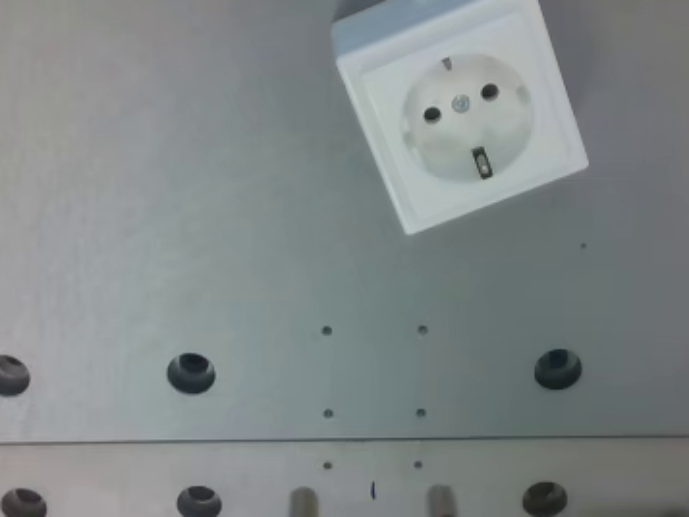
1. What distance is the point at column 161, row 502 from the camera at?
Roughly 18.5in.
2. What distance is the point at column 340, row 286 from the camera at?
Roughly 17.0in.
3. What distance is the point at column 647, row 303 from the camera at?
Roughly 17.2in.
